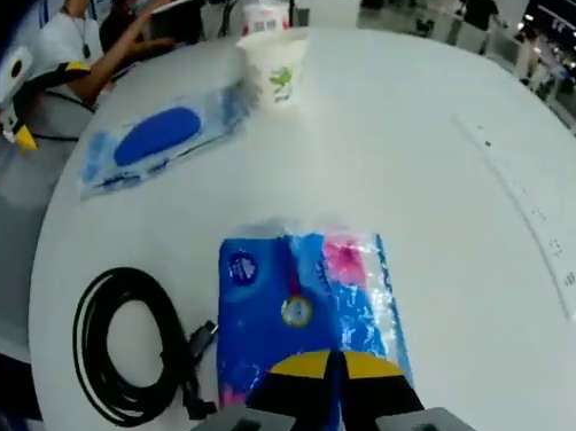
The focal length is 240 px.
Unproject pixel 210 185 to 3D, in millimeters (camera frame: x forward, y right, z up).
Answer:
(197, -66, 26)

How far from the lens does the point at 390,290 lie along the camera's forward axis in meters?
0.13

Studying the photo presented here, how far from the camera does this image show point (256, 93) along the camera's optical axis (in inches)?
9.03

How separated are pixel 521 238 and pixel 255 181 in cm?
25.5

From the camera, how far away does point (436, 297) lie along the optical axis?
13.4 centimetres

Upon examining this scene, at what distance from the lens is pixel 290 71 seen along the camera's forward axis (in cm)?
20.8

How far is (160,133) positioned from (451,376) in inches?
13.23

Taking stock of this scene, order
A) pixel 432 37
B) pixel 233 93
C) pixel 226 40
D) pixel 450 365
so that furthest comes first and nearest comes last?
pixel 432 37
pixel 226 40
pixel 233 93
pixel 450 365

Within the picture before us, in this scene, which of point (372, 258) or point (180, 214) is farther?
point (180, 214)

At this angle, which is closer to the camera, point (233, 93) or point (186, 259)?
point (186, 259)

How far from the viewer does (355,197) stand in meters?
0.18

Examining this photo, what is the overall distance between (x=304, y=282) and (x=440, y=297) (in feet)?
0.31

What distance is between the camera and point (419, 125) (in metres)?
0.24

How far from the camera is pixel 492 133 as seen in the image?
0.788 feet

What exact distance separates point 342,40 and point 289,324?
539mm

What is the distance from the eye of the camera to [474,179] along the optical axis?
191mm

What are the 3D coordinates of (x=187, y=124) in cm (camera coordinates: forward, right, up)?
(23.1, -11.0, 9.7)

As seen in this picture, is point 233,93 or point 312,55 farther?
point 312,55

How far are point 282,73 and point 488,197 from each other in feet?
0.77

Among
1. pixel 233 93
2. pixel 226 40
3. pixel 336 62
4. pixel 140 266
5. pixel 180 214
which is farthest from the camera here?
pixel 226 40

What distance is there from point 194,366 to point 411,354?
134 millimetres

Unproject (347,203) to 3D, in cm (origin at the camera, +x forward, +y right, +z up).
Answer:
(17.9, 4.4, 0.9)

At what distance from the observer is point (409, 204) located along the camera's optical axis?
0.18 m
